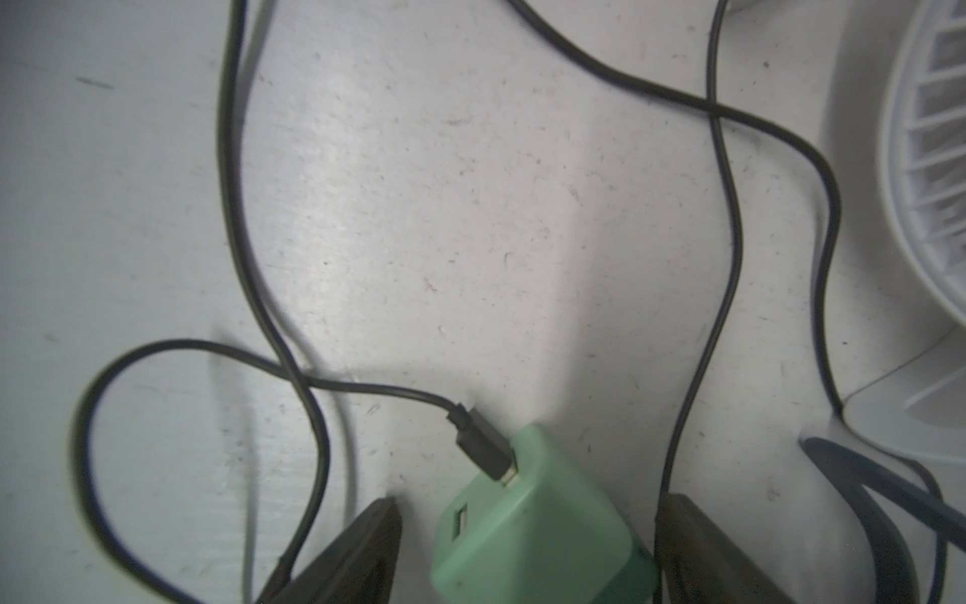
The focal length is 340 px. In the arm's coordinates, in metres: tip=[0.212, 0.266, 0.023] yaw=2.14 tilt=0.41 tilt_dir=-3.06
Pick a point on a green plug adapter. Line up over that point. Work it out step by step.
Green plug adapter: pixel (539, 523)
Going straight down, the gripper lands at: (519, 508)
Offset right in the picture ~ 0.000 m
Offset up in the picture ~ 0.009 m (measured parallel to the ground, though from here the point appears below the landing spot)
Picture right, in the arm's axes = (cos(yaw), sin(yaw)) = (cos(2.14), sin(2.14)) = (-0.539, 0.842)
Picture up, in the arm's axes = (-sin(yaw), cos(yaw)) = (-0.842, -0.539)
Move = offset right * picture right + offset up * picture up = 0.000 * (-0.539, 0.842) + 0.009 * (-0.842, -0.539) = (-0.008, -0.005) m
Target = tip + move = (0.212, 0.266) + (-0.008, -0.005) = (0.204, 0.261) m
Distance to move = sqrt((-0.008)**2 + (-0.005)**2) = 0.009 m
Lined up already (within 0.02 m)? 0.009 < 0.02, so yes
